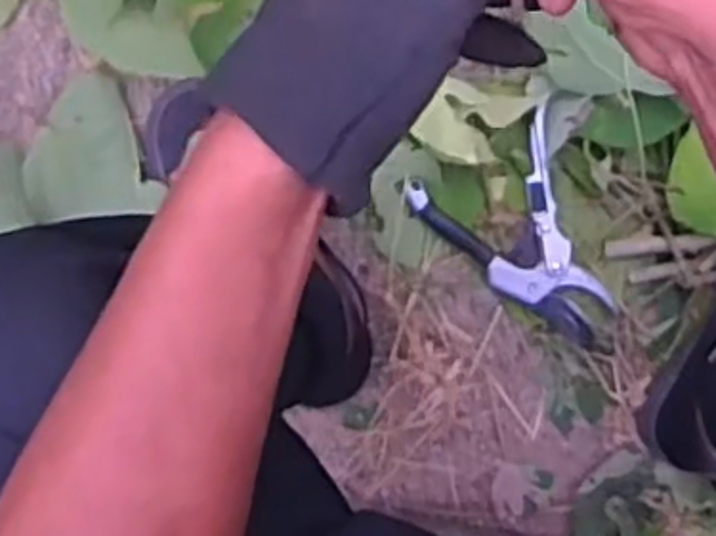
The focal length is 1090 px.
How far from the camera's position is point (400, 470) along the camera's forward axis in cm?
87.5

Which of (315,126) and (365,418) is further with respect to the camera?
(365,418)

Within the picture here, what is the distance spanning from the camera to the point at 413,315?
849mm

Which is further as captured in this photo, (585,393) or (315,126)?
(585,393)

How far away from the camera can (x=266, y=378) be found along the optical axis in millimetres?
375

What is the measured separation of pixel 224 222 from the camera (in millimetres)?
342

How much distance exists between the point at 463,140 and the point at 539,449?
0.262 metres

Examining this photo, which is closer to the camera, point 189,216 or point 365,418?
point 189,216

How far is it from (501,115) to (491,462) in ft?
0.916

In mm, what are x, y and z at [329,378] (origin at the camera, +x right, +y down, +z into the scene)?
(-17, 70, 705)

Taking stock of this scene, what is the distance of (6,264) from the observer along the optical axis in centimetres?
40.2

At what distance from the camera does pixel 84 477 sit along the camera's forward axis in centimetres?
34.8

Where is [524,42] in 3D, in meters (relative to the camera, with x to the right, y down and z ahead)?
(0.063, -0.086, 0.407)

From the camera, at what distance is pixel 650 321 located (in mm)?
869

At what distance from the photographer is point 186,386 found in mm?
354

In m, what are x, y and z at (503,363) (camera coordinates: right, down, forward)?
(0.118, 0.077, 0.875)

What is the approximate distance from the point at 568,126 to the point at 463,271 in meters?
0.144

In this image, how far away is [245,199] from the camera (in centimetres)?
34.1

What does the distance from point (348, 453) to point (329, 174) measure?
558 mm

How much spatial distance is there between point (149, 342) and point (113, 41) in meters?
0.499

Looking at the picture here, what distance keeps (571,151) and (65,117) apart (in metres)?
0.379
